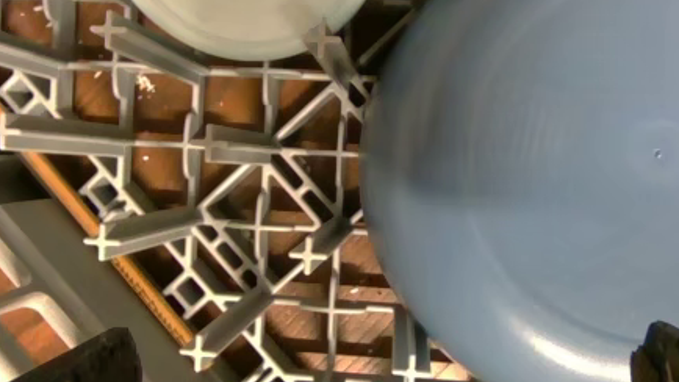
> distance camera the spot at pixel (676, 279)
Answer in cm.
14.8 centimetres.
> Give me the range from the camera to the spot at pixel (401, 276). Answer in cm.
17.9 centimetres.
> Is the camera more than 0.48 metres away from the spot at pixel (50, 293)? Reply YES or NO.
NO.
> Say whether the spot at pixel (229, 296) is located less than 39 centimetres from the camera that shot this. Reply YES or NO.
YES.
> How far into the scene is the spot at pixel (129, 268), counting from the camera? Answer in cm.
26.0 centimetres.
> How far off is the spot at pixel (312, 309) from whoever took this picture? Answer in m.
0.252 metres.
